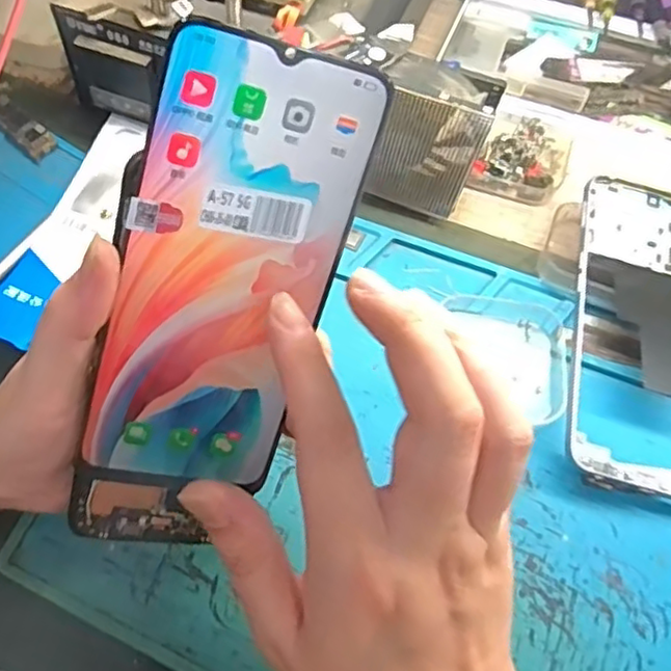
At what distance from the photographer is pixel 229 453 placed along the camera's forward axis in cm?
24.7

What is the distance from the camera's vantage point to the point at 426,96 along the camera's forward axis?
0.327m

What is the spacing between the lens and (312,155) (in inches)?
8.24

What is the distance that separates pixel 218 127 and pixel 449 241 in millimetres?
222

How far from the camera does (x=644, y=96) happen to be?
1.507 ft

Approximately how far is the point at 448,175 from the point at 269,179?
19.1 centimetres

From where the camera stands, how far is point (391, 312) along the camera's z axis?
0.201 meters

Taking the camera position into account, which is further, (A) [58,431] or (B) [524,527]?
(B) [524,527]

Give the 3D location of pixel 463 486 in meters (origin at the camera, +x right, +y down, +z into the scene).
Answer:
(0.034, 0.043, 0.203)

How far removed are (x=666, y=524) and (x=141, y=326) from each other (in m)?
0.258

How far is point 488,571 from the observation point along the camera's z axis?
22.8 cm

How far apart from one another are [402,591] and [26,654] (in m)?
0.189

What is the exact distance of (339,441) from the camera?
0.662 ft

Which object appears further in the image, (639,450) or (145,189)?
(639,450)

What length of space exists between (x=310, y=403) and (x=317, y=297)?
43mm

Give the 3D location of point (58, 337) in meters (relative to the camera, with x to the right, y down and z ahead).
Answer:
(-0.092, 0.000, 0.206)

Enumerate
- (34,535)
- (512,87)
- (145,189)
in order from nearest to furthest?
(145,189)
(34,535)
(512,87)

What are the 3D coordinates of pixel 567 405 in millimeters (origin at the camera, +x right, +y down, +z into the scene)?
(105, 32, 340)

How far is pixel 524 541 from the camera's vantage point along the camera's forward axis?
0.326 metres

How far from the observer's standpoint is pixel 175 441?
0.782 feet

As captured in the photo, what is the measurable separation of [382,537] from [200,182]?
0.120m

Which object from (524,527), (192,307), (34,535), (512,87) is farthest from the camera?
(512,87)

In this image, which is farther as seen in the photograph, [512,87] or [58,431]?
[512,87]
